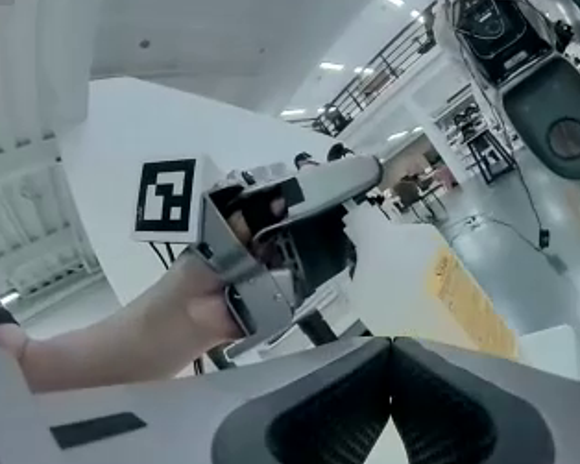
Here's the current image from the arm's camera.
Question: Estimate depth: the spot at (266, 320). Tell me briefly.
Answer: Somewhere near 0.21 m.

Question: Estimate depth: the spot at (338, 106). Tell me briefly.
Answer: Somewhere near 7.10 m.

Question: Estimate depth: the spot at (259, 82). Tell me briefly.
Answer: Somewhere near 7.39 m.

Question: Estimate depth: the spot at (551, 207). Tell me briefly.
Answer: Somewhere near 1.37 m.

Question: Estimate depth: the spot at (298, 348). Tell me briefly.
Answer: Somewhere near 0.99 m.

